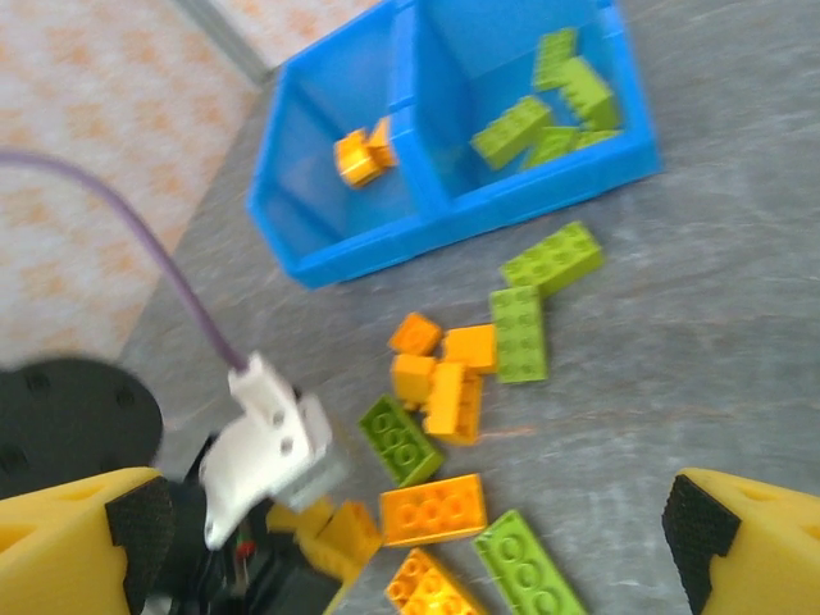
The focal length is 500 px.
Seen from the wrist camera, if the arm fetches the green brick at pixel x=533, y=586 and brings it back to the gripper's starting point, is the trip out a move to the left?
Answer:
No
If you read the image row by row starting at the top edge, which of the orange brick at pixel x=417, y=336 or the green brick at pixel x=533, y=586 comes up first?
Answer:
The orange brick
